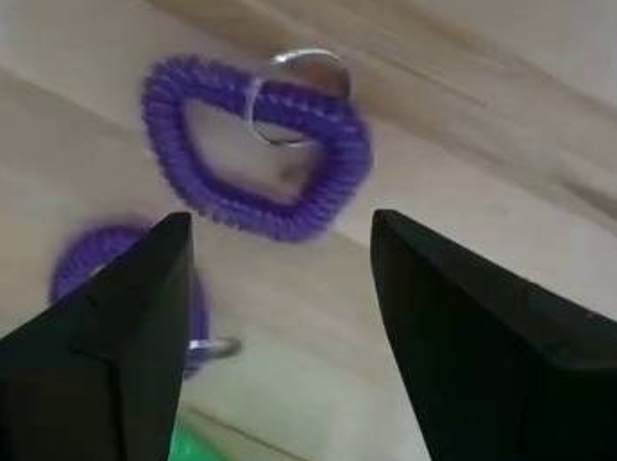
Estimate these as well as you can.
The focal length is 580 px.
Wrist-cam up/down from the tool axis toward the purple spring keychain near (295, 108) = up
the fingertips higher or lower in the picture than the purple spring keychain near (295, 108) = lower
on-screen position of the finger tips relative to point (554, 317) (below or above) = above
